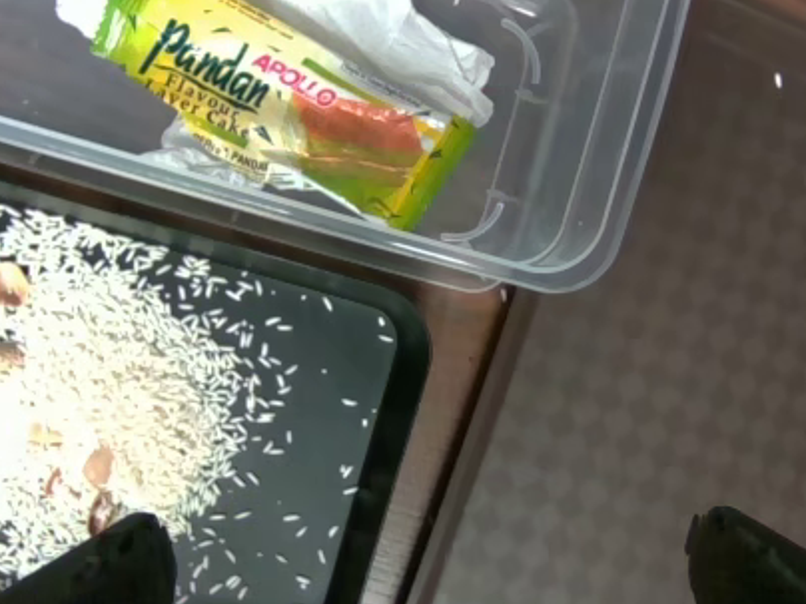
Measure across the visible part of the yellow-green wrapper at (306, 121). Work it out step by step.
Physical size ≈ 13.3 cm
Edges: (106, 10), (436, 193)
Size in the image = √((436 − 106)² + (193 − 10)²) = 377 px
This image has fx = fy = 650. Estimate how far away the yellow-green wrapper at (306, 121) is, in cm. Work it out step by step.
Depth = focal length × physical size ÷ size in the image = 650 × 13.3 ÷ 377 = 22.9 cm
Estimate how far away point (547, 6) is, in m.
0.28
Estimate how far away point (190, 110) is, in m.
0.24
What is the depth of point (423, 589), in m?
0.29
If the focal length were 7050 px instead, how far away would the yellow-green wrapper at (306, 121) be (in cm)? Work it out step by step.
Depth = focal length × physical size ÷ size in the image = 7050 × 13.3 ÷ 377 = 248.7 cm
